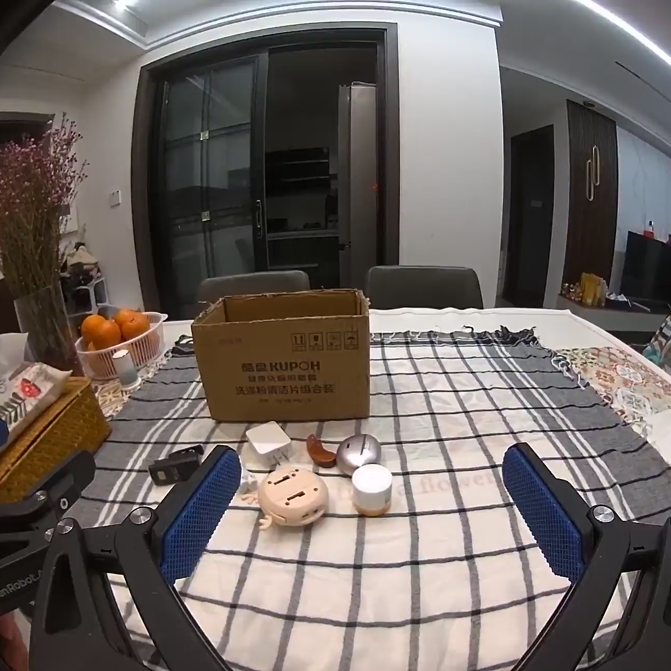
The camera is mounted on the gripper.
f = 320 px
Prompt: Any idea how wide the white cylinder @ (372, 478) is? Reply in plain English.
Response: Measured across, the white cylinder @ (372, 478) comes to 0.036 meters.

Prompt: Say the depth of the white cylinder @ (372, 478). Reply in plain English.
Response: From the lens, the white cylinder @ (372, 478) is about 0.295 meters away.

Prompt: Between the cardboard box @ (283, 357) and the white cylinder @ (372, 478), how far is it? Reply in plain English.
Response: The direct distance between the white cylinder @ (372, 478) and the cardboard box @ (283, 357) works out to 0.185 meters.

